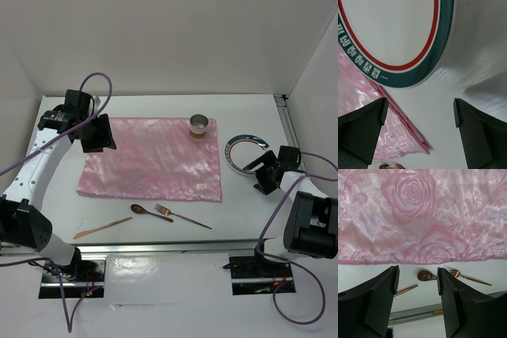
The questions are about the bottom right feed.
1. how far the pink floral mat at pixel x=415, y=215 from the surface at x=359, y=307
[A] 0.286 m
[B] 0.497 m
[A] 0.286 m
2. Is the gap between the camera and the surface at x=396, y=282 smaller than 0.09 m?
[A] No
[B] Yes
[A] No
3. What distance separates the surface at x=456, y=263 from the camera?
[A] 0.421 m
[B] 0.763 m
[A] 0.421 m
4. Tell me if the pink floral mat at pixel x=415, y=215 is beyond 0.4 m from the camera.
[A] Yes
[B] No
[B] No
5. Report the depth value at the surface at x=384, y=217.
[A] 0.309 m
[B] 0.209 m
[A] 0.309 m
6. closer one? the surface at x=456, y=210 / the surface at x=359, y=307
[A] the surface at x=359, y=307
[B] the surface at x=456, y=210
[A] the surface at x=359, y=307
